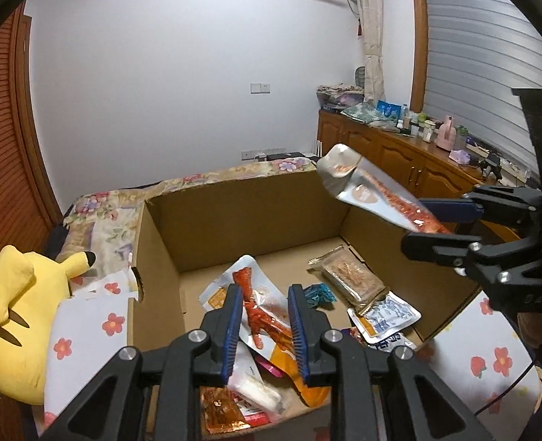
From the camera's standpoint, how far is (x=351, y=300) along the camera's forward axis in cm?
27.1

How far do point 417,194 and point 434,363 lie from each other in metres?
1.331

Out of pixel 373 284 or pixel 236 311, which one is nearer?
pixel 236 311

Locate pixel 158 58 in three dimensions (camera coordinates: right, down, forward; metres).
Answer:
(-0.831, -1.224, 1.283)

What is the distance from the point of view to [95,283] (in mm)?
565

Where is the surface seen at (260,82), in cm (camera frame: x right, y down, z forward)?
(-8.1, -115.6, 171.3)

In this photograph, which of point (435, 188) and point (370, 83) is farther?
point (370, 83)

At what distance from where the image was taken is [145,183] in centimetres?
179.7

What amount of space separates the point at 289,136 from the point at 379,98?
3.032 feet

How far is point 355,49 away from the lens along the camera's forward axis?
5.771 ft

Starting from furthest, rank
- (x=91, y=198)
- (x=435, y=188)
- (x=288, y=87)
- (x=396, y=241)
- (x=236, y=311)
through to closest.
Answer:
(x=288, y=87) → (x=435, y=188) → (x=91, y=198) → (x=396, y=241) → (x=236, y=311)

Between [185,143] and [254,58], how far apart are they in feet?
3.006

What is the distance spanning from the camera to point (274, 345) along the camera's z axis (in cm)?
19.7

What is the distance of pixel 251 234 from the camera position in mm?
316

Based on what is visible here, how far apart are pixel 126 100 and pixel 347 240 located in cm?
184.6

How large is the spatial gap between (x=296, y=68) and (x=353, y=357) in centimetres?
218.2

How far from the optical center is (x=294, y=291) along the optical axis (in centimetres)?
11.2

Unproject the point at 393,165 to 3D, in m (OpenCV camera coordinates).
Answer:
(0.832, -0.377, 1.401)

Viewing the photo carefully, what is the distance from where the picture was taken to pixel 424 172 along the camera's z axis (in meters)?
1.171

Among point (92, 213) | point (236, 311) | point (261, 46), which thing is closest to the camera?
point (236, 311)

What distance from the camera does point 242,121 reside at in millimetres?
1860

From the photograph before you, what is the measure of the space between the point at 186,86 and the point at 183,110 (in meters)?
0.203

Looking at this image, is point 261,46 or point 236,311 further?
point 261,46
